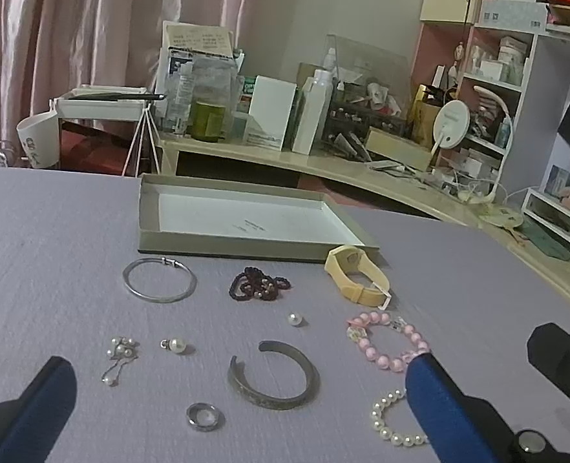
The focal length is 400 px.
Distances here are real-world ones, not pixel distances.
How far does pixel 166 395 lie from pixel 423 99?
140.6 cm

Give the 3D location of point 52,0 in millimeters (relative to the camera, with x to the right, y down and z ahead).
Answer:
(-662, -704, 882)

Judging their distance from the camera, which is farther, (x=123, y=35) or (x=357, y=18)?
(x=357, y=18)

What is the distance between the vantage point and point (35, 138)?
26.86 inches

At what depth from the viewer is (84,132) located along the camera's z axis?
93.3cm

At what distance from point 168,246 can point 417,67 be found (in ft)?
4.485

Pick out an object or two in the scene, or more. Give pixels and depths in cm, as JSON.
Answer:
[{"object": "tray", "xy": [245, 243], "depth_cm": 43.5}]

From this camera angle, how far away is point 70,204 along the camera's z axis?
1.533 feet

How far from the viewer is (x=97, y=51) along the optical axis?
100.3 centimetres

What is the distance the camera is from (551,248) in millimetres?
868

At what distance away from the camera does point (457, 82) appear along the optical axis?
3.944 feet

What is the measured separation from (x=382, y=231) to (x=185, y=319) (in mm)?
409

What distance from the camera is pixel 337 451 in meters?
0.237

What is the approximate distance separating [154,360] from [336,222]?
39.5 cm

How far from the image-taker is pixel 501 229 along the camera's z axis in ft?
3.036

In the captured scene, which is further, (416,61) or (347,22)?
(416,61)

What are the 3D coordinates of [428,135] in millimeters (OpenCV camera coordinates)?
(502, -332, 1290)

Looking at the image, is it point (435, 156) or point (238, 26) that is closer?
point (238, 26)
